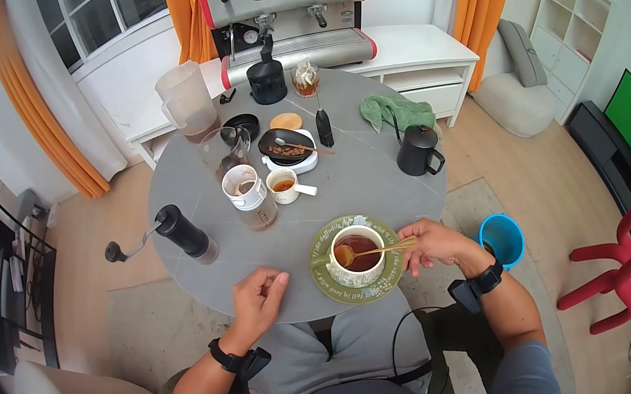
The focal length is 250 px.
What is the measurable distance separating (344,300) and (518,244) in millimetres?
856

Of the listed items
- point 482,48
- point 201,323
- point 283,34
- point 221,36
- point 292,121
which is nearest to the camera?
point 292,121

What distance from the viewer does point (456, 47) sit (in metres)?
1.018

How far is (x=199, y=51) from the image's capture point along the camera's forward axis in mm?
1021

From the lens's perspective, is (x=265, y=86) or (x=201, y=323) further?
(x=201, y=323)

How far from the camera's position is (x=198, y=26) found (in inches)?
33.93

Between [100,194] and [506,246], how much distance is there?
7.740 feet

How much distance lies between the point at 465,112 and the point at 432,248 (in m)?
1.555

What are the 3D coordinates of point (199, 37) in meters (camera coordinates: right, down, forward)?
(-0.574, -0.757, 0.933)

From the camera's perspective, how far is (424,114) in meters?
0.597

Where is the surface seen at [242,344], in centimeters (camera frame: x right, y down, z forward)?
(-11.6, 23.3, 33.2)

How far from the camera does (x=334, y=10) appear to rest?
84.0cm

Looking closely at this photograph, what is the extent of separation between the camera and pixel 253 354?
358mm

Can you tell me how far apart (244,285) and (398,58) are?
1057 millimetres

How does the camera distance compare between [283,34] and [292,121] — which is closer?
[292,121]

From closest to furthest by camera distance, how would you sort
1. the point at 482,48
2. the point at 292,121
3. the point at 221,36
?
the point at 292,121 → the point at 221,36 → the point at 482,48

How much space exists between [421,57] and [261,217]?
3.335ft

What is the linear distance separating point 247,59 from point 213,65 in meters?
0.273

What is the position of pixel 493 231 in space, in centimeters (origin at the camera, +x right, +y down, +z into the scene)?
(72.0, 15.3, 82.6)

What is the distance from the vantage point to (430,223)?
0.379 metres

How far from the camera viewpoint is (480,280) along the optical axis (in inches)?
12.67

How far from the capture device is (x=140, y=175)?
1444mm

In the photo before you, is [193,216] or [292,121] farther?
[292,121]
